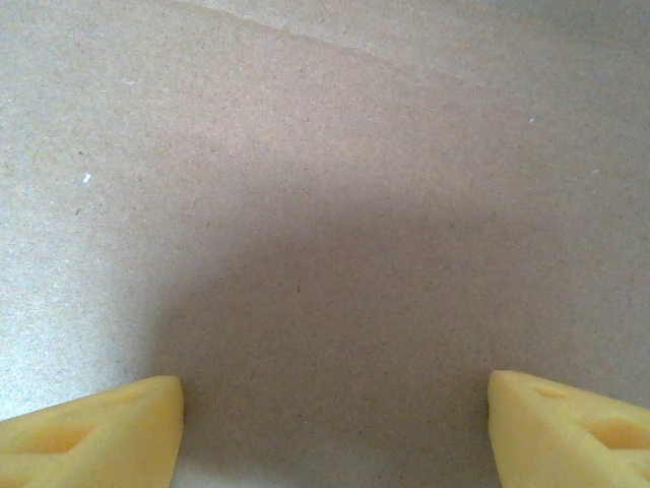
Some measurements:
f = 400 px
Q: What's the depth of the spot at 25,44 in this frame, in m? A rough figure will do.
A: ~0.10 m
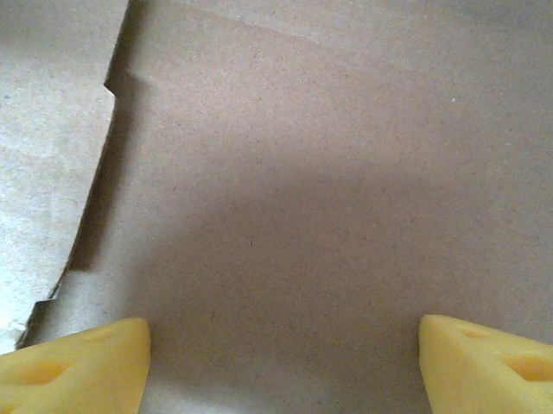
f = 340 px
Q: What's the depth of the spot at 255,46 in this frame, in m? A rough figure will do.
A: ~0.10 m
